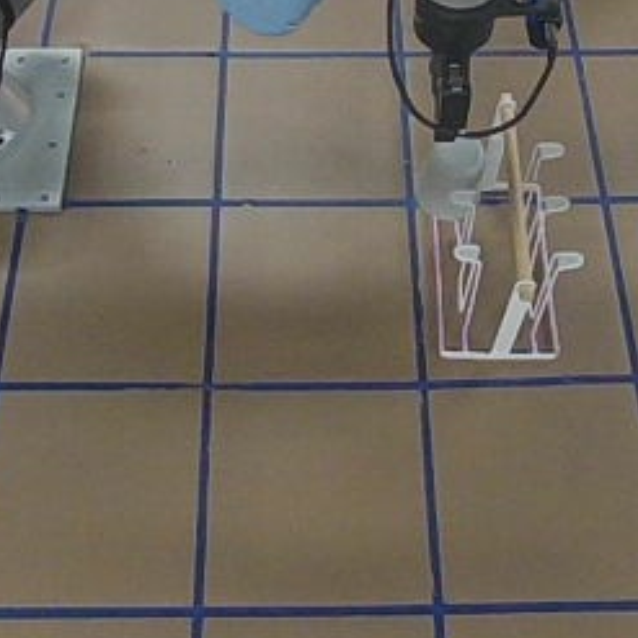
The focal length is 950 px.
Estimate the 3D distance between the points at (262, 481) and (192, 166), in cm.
41.4
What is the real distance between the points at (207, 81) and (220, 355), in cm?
39.5
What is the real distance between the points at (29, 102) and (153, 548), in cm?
57.8
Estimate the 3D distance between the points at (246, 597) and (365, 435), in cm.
20.8
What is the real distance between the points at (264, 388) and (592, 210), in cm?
45.9
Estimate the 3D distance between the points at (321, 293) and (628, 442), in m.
0.376
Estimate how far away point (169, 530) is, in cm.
98.3
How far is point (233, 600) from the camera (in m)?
0.951
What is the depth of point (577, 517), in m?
0.985
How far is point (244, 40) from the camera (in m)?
1.310
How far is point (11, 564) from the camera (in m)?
0.970
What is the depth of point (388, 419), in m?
1.039
